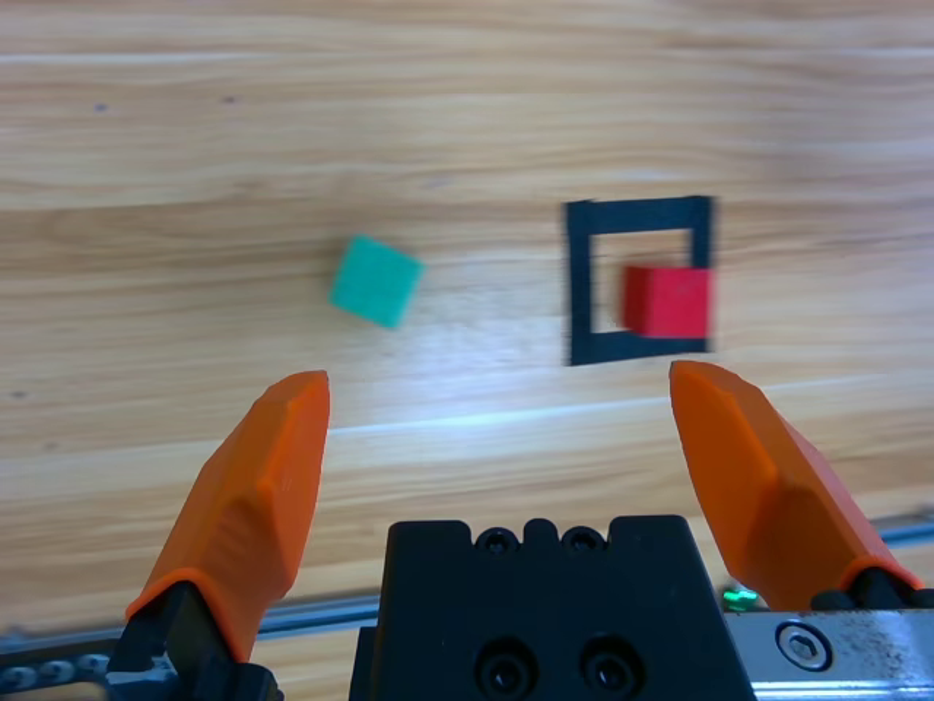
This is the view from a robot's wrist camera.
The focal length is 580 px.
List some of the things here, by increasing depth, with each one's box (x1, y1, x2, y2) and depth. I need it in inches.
green cube: [330, 237, 425, 329]; 12.0 in
red cube: [620, 266, 711, 339]; 13.0 in
black square frame: [565, 196, 714, 365]; 14.0 in

